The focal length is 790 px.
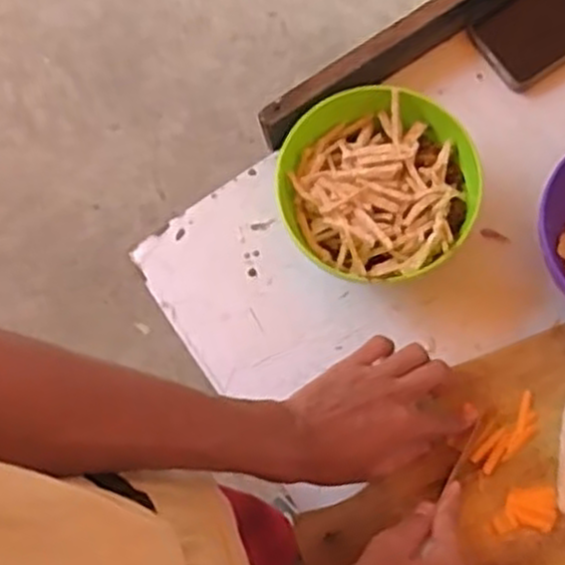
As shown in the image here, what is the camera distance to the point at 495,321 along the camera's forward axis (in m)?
0.631

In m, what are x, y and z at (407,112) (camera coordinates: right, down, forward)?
(0.097, -0.132, 0.616)

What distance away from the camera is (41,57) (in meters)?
1.625

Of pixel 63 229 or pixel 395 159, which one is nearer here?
pixel 395 159

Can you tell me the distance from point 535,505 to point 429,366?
133 millimetres

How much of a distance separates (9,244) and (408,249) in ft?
3.731

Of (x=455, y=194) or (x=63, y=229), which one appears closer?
(x=455, y=194)

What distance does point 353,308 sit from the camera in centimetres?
64.3

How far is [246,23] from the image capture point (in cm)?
157.3

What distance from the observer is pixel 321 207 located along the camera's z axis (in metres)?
0.606

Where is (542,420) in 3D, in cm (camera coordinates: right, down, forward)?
(20.1, 10.6, 59.4)

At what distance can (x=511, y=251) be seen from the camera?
64.5 centimetres

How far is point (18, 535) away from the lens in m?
0.296

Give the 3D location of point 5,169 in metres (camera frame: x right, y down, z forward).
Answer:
(-0.532, -0.215, 1.586)

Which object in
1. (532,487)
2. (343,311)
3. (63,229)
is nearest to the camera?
(532,487)

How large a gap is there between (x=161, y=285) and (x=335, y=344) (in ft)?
0.506

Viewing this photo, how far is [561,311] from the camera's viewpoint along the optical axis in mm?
615

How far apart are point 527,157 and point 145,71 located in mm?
1078

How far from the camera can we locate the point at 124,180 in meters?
1.511

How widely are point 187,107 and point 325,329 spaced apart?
992 mm

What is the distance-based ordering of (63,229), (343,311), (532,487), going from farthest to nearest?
(63,229) → (343,311) → (532,487)

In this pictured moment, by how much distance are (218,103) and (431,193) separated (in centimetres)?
99.9

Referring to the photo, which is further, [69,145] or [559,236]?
[69,145]
